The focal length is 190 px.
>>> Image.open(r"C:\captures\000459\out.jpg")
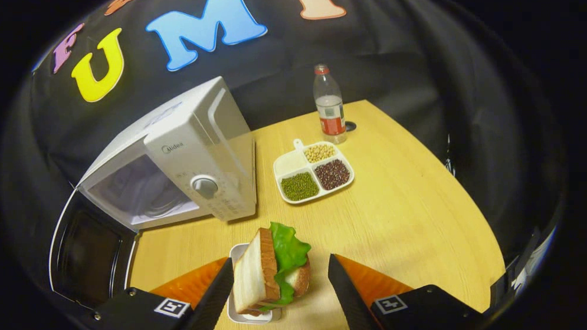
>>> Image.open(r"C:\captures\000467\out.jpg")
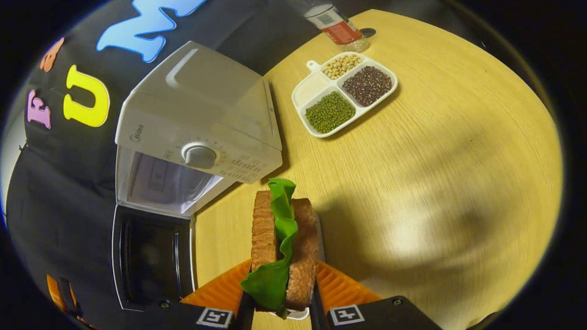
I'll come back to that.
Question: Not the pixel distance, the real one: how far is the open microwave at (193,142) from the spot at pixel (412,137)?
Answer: Roughly 24.3 cm.

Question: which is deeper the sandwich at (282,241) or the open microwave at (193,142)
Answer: I'd go with the open microwave.

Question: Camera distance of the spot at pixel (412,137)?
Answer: About 17.4 cm.

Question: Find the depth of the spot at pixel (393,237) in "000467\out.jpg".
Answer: That's 15.3 cm.

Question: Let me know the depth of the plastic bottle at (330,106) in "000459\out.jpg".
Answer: 38.5 cm, roughly.

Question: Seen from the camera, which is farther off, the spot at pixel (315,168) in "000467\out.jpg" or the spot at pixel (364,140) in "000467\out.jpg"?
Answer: The spot at pixel (315,168) in "000467\out.jpg" is further away.

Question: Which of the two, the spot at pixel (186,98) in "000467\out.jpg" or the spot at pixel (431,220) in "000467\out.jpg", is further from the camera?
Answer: Farther: the spot at pixel (186,98) in "000467\out.jpg"

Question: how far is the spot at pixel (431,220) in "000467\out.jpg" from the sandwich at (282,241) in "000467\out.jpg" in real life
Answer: About 13.9 cm apart.

